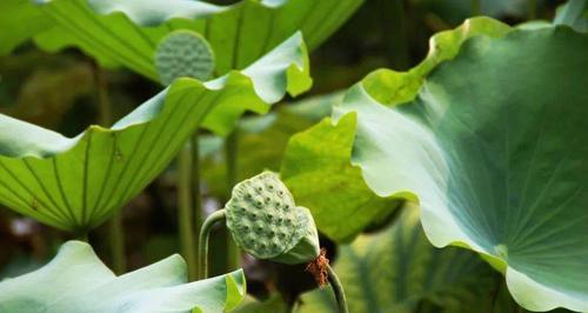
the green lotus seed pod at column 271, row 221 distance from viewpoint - 209.0 centimetres
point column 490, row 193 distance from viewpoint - 244.8 centimetres
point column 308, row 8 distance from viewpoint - 267.8 centimetres
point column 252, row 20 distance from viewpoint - 269.5 centimetres
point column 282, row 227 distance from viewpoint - 209.5 centimetres
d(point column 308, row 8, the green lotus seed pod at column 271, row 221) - 65.0 centimetres
